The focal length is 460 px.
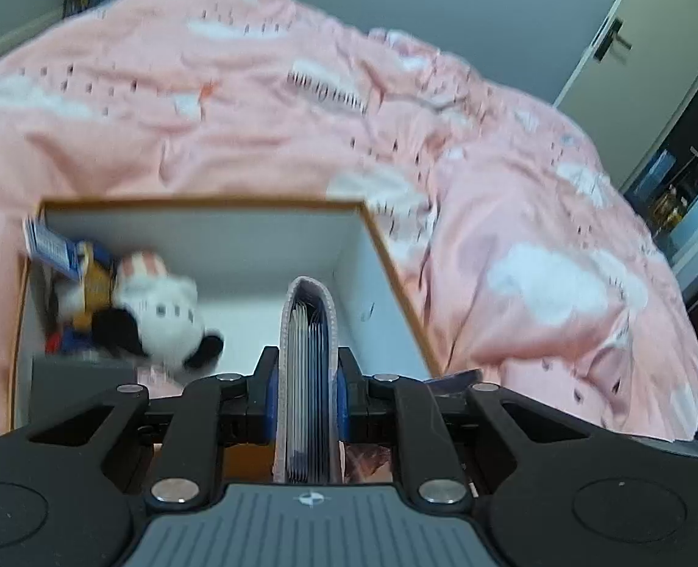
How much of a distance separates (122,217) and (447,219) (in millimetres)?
430

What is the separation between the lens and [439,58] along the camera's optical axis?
1.260 m

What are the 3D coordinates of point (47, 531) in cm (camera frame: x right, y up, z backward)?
(-3.9, -3.5, -4.5)

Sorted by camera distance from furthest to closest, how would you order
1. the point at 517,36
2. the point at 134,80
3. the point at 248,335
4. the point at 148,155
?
1. the point at 517,36
2. the point at 134,80
3. the point at 148,155
4. the point at 248,335

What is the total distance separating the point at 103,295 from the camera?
1.123ft

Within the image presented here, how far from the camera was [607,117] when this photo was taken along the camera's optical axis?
212.3 cm

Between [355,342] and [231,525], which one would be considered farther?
[355,342]

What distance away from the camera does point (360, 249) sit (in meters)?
0.446

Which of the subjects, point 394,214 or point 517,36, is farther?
point 517,36

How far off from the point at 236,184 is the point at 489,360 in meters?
0.346

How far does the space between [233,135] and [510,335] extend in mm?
430

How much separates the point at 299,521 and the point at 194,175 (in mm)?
481

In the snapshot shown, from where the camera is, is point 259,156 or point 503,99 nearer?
point 259,156

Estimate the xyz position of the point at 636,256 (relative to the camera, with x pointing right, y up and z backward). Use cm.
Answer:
(71.4, 5.3, -96.3)

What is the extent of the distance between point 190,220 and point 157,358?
0.422ft

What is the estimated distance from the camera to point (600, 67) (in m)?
1.917

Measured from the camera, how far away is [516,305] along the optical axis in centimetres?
48.0

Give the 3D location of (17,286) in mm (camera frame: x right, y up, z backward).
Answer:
(-249, -7, -278)

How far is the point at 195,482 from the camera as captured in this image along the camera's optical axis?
0.202 feet

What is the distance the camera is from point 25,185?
332mm

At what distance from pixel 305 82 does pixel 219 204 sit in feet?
1.616

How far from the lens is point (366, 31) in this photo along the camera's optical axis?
1.980 m

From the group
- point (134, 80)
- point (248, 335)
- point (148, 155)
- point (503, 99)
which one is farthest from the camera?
point (503, 99)
